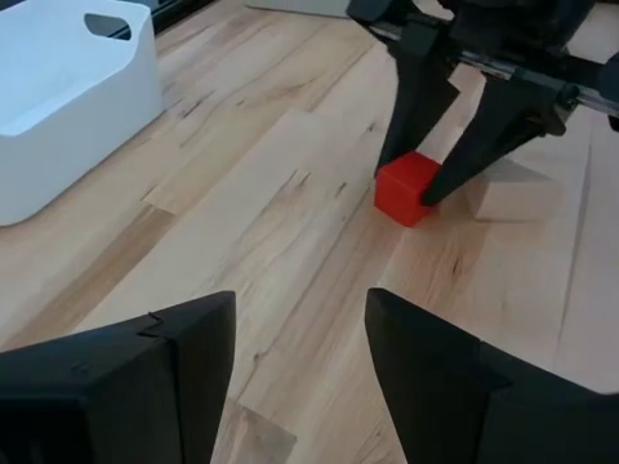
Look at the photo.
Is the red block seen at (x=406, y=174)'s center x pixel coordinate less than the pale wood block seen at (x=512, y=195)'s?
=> yes
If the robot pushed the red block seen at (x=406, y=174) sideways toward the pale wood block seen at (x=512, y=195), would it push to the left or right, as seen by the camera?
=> right
